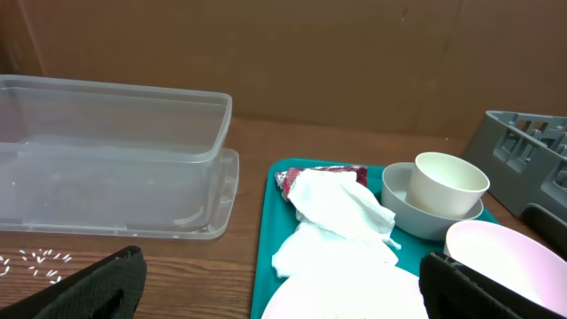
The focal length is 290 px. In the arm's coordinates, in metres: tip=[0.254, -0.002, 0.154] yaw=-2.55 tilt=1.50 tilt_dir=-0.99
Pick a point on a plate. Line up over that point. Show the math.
Plate: pixel (354, 297)
Spot straight below the gripper: below the picture
Error right in the picture ≈ 0.086 m
Error up in the picture ≈ 0.099 m
Picture right, in the arm's axes = (cos(yaw), sin(yaw)) = (cos(-2.55), sin(-2.55)) = (-0.830, -0.558)
Picture up, in the arm's axes = (-sin(yaw), cos(yaw)) = (0.558, -0.830)
Move = error right × picture right + error up × picture up = 0.086 × (-0.830, -0.558) + 0.099 × (0.558, -0.830) = (-0.016, -0.130) m
Goal = tip + move = (0.254, -0.002) + (-0.016, -0.130) = (0.238, -0.132) m
Distance to move = √((-0.016)² + (-0.130)²) = 0.131 m
Lined up already (within 0.02 m)? 0.131 ≥ 0.02, so no
